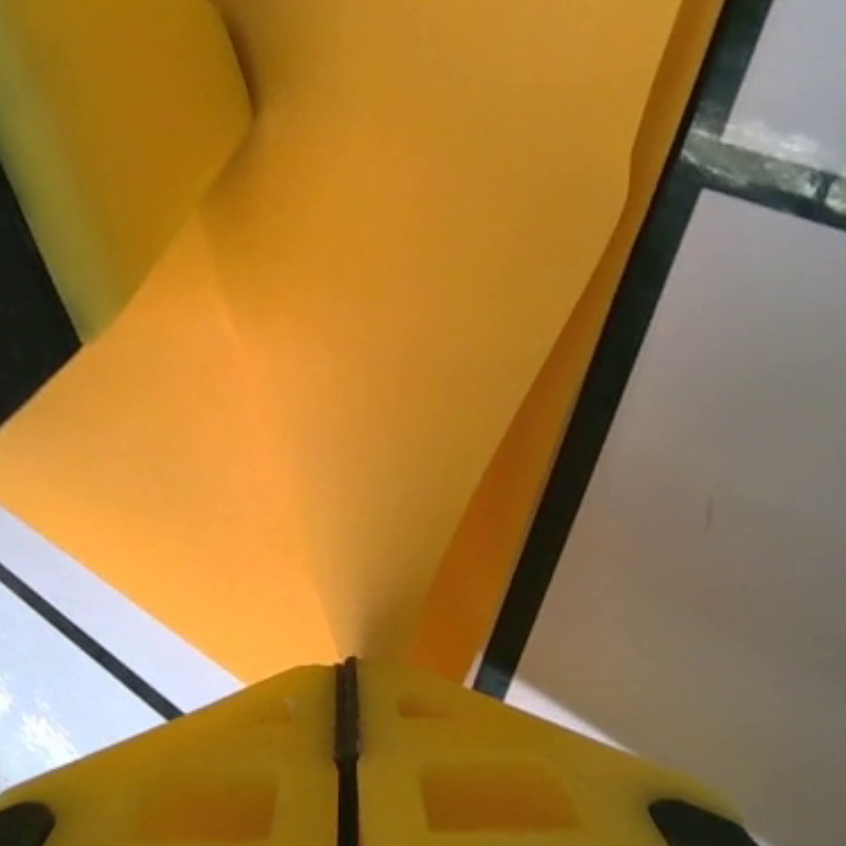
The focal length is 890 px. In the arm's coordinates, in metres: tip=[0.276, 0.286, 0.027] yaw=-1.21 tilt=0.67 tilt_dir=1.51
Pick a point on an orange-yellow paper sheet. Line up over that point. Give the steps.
Orange-yellow paper sheet: at (296, 452)
Where the gripper would land: (425, 648)
Offset right in the image ≈ -0.018 m
Offset up in the image ≈ 0.022 m
Image right, in the arm's axes = (cos(yaw), sin(yaw)) = (cos(-1.21), sin(-1.21)) = (0.353, -0.936)
Image up, in the arm's axes = (-sin(yaw), cos(yaw)) = (0.936, 0.353)
Move = offset right * image right + offset up * image up = -0.018 * (0.353, -0.936) + 0.022 * (0.936, 0.353) = (0.014, 0.025) m
New position = tip + move = (0.276, 0.286) + (0.014, 0.025) = (0.290, 0.311) m
Distance to move = sqrt(0.014^2 + 0.025^2) = 0.029 m
Already lined up (within 0.02 m)? 0.029 >= 0.02, so no
